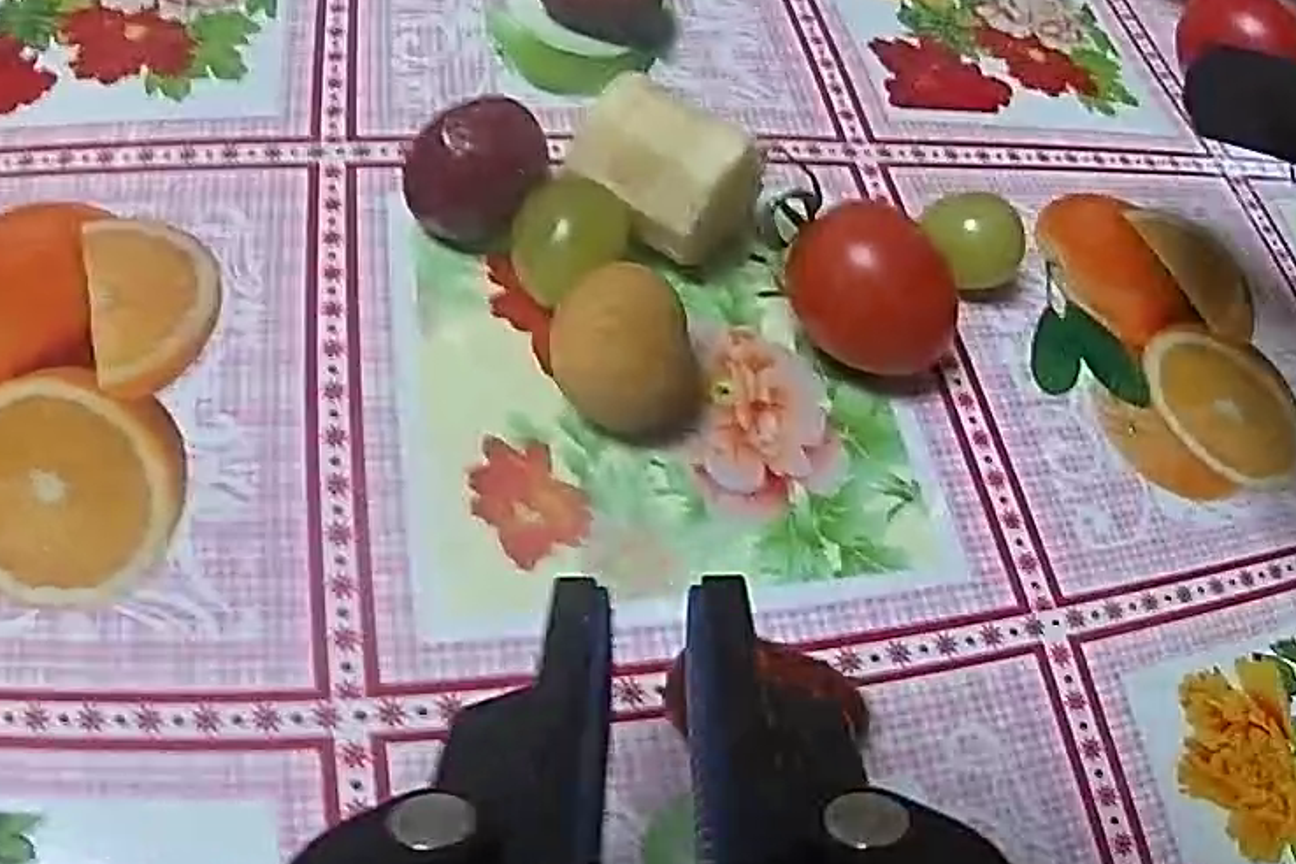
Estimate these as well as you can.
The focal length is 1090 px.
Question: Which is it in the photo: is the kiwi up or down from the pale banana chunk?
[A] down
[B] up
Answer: A

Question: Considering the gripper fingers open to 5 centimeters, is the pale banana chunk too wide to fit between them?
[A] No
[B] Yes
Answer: A

